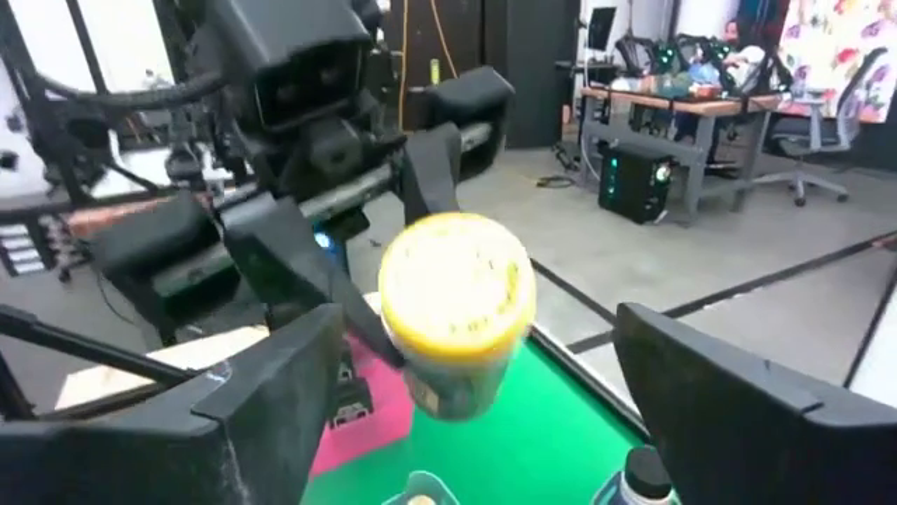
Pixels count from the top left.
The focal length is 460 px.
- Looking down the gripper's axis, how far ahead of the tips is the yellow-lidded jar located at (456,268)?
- Still 37 mm.
